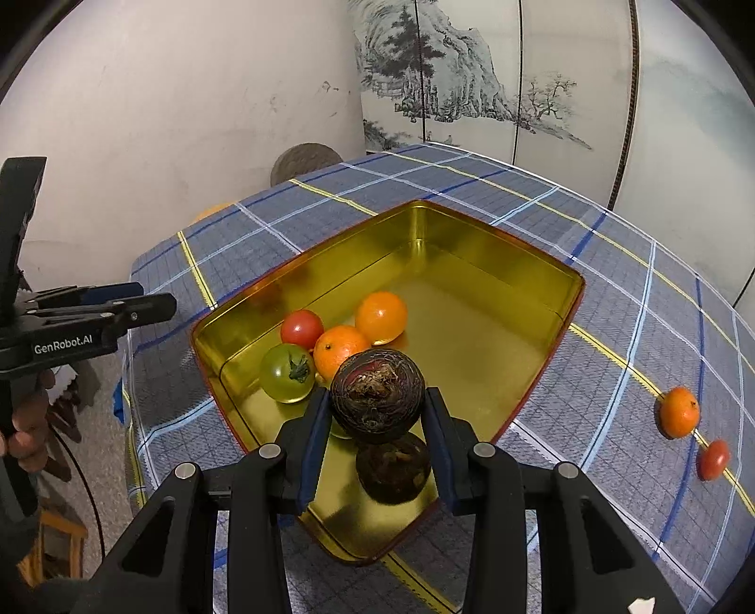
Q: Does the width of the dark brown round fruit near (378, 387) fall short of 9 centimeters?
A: Yes.
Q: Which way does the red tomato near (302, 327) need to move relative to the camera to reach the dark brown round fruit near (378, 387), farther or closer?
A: Closer.
